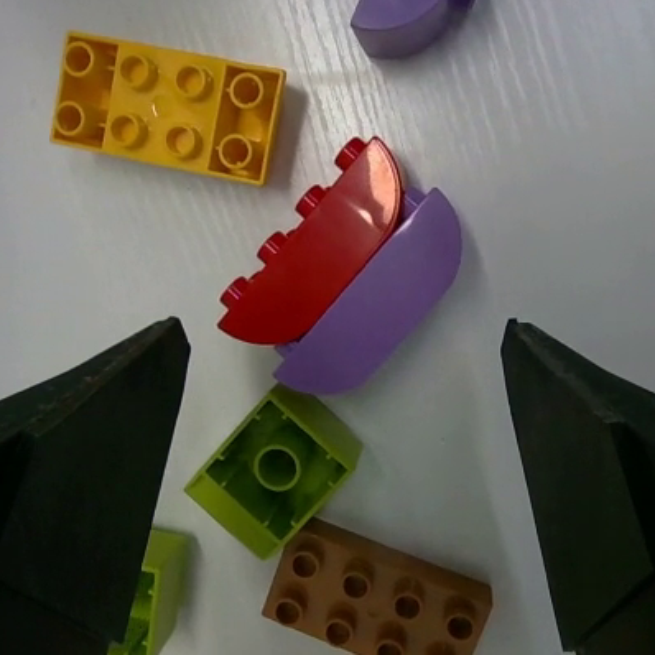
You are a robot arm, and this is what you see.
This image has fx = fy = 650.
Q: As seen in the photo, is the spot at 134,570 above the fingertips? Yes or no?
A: No.
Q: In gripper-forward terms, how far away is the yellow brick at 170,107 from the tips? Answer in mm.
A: Something like 63 millimetres.
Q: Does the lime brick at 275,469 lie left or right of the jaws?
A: Left, that's it.
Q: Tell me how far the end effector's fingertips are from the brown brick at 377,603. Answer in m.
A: That's about 0.092 metres.
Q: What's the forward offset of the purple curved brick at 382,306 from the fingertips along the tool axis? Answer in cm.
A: That'd be 1.2 centimetres.
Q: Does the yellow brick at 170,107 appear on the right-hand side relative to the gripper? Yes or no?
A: no
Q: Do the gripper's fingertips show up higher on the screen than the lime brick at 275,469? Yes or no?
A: Yes.
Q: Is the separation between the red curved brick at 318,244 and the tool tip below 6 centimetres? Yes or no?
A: yes
